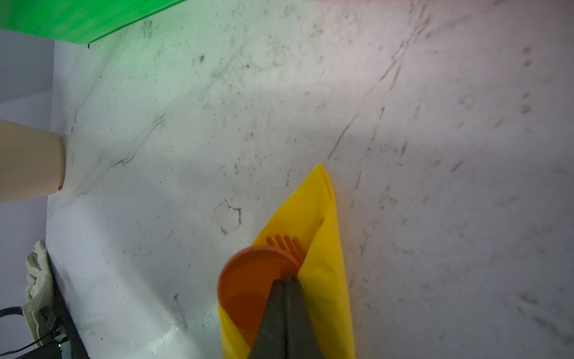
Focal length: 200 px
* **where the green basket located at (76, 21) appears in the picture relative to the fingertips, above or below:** above
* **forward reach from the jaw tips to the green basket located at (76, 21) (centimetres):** 17.7
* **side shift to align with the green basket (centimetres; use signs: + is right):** -19.9
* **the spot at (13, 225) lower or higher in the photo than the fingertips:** higher
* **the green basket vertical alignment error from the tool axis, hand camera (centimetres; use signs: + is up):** 12.4
